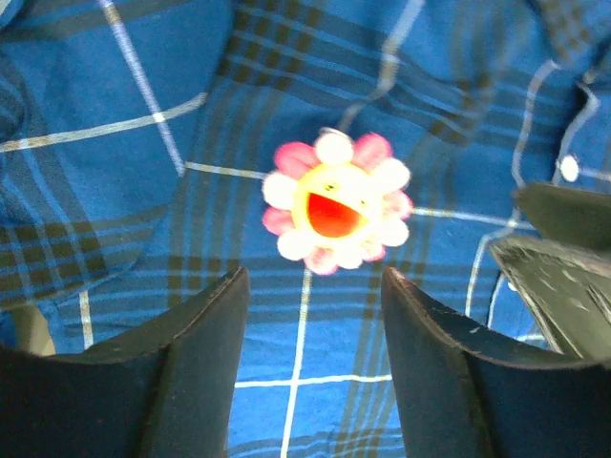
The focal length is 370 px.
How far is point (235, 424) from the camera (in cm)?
21.9
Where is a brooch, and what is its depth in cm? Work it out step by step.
Position in the image: (340, 207)
Endpoints: (265, 201), (410, 201)
Span in the image = 410 - 265 = 145 px
Real span ≈ 6.7 cm
Distance from the camera = focal length · real span / span in the image = 370 · 6.7 / 145 = 17.1 cm
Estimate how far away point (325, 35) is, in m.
0.156
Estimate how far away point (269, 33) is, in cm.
15.5
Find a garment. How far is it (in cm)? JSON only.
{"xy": [147, 112], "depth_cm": 15.4}
